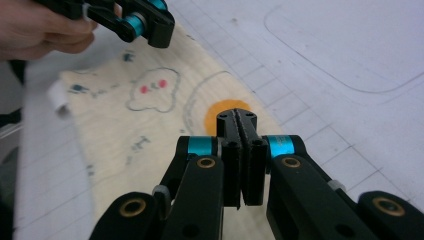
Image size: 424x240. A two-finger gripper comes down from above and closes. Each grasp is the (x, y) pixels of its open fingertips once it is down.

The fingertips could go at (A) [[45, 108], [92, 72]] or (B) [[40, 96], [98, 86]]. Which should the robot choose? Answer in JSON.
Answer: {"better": "B", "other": "slips"}

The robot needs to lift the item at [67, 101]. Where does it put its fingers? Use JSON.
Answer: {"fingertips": [[47, 93], [91, 86]]}

